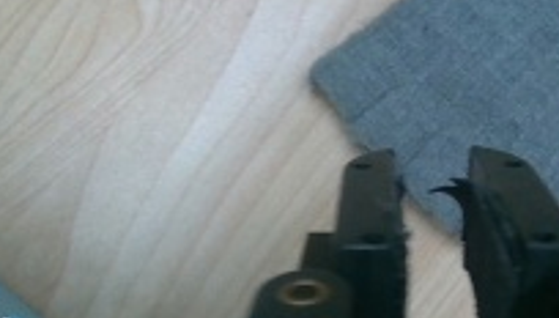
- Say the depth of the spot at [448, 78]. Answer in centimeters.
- The depth is 19.0 centimeters.
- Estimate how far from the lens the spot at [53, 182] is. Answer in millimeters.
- Depth: 203 millimeters.
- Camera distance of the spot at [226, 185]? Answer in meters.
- 0.197 meters or so.
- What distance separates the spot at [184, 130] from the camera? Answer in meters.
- That's 0.203 meters.
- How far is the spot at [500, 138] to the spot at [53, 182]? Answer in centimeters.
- About 14.2 centimeters.
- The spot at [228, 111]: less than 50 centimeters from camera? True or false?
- True
